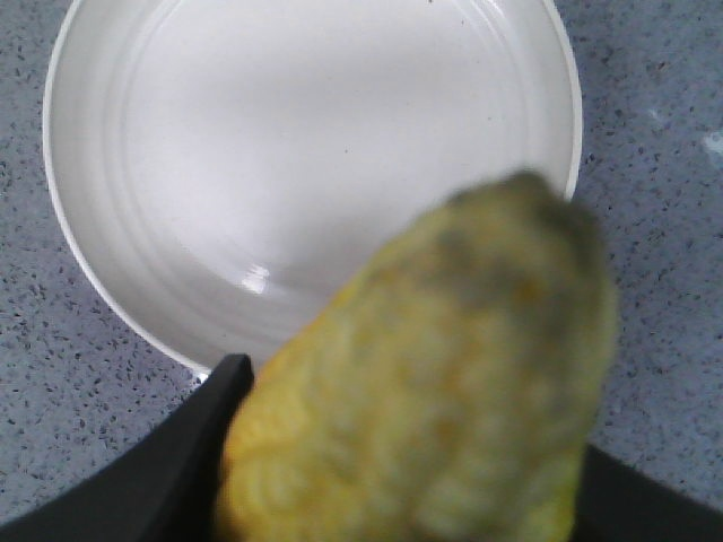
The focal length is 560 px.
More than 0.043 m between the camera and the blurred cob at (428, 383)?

Yes

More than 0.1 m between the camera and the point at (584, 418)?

No

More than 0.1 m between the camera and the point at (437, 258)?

No

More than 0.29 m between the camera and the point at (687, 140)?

No

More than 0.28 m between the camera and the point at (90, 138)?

No

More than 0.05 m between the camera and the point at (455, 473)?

Yes

